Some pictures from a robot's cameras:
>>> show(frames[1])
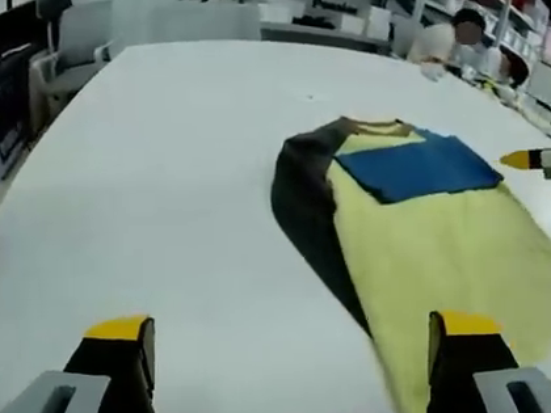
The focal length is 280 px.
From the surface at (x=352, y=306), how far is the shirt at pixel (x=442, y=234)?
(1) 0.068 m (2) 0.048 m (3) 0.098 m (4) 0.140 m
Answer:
(4) 0.140 m
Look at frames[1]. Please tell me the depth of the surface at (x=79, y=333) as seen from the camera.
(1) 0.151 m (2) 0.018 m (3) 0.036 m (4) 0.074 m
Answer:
(1) 0.151 m
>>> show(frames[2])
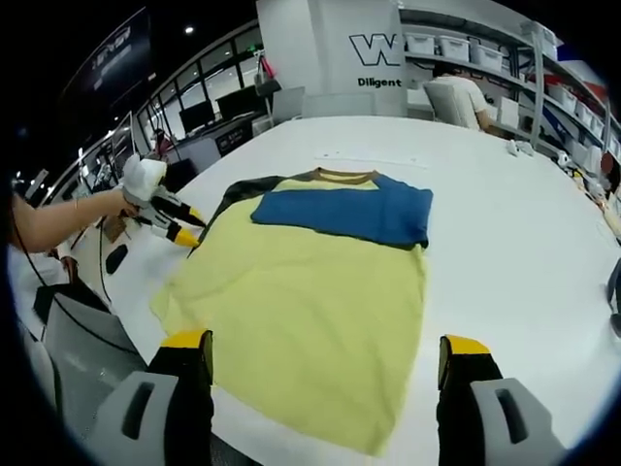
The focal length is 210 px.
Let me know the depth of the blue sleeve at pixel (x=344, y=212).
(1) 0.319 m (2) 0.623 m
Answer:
(1) 0.319 m
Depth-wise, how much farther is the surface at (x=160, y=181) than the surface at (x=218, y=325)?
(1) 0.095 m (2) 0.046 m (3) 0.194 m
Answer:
(2) 0.046 m
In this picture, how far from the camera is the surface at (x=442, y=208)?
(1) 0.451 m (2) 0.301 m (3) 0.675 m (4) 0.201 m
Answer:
(2) 0.301 m
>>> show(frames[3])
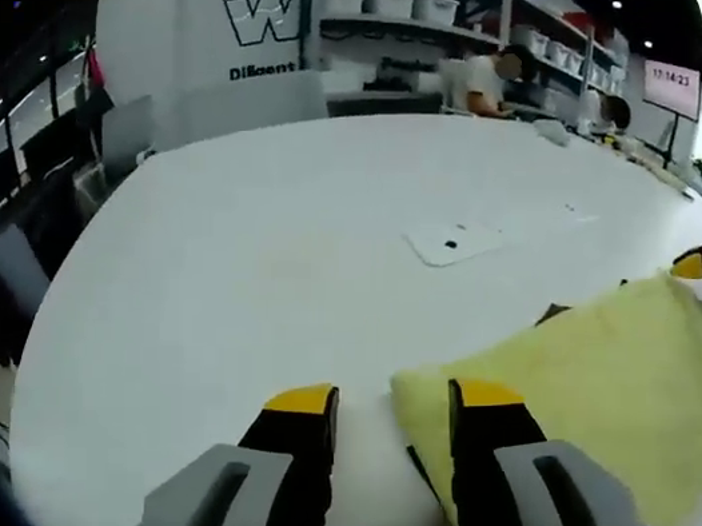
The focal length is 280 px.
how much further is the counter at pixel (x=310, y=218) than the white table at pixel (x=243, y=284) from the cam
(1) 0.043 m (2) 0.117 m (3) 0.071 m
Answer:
(3) 0.071 m
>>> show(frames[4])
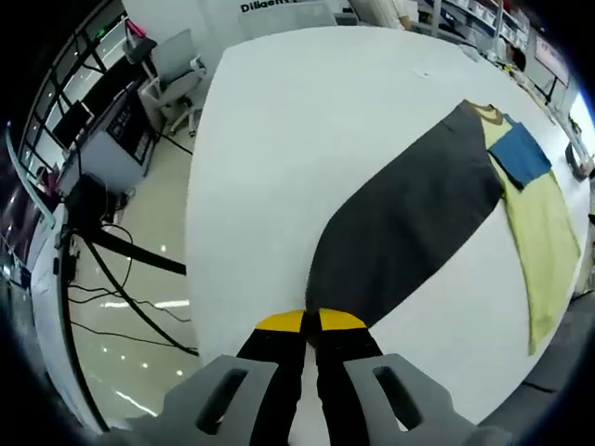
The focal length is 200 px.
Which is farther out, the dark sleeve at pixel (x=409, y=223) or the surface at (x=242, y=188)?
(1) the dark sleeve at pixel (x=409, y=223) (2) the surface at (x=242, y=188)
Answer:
(2) the surface at (x=242, y=188)
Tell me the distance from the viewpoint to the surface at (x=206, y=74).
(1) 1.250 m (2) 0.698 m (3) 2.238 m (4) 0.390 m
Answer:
(1) 1.250 m
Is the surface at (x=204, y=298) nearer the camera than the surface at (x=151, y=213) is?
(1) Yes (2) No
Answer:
(1) Yes
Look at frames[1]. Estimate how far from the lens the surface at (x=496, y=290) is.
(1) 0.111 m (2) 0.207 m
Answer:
(2) 0.207 m
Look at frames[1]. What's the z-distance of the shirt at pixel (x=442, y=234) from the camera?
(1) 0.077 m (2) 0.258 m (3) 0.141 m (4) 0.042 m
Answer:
(2) 0.258 m
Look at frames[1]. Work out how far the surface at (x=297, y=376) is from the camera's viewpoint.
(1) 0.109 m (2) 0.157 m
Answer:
(2) 0.157 m
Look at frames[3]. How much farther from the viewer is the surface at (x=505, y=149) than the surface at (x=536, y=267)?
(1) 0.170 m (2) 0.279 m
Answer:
(2) 0.279 m
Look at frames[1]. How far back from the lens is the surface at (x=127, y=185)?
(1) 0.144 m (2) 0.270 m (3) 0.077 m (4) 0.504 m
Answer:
(2) 0.270 m
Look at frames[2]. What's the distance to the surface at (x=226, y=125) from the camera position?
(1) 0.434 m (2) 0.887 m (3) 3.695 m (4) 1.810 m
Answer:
(4) 1.810 m
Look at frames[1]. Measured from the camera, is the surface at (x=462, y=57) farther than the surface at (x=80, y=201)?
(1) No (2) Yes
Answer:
(2) Yes
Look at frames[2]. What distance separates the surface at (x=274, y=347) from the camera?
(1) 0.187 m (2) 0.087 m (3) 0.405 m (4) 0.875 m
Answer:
(1) 0.187 m
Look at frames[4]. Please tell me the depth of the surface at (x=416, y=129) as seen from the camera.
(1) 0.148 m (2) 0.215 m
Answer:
(2) 0.215 m
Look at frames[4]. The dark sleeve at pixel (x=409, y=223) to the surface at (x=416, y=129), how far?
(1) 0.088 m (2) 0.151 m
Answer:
(2) 0.151 m
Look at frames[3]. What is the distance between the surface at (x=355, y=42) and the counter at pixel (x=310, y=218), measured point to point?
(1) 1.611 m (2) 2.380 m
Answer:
(2) 2.380 m
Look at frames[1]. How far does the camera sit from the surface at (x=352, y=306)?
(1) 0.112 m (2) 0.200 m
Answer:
(2) 0.200 m
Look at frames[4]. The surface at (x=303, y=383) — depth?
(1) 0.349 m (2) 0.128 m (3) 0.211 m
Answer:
(2) 0.128 m
